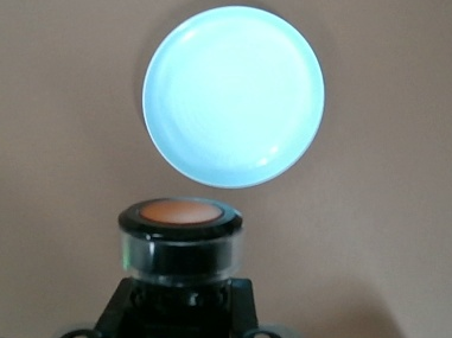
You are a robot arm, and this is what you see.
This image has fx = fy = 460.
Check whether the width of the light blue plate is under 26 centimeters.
yes
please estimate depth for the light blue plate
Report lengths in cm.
47.5 centimeters
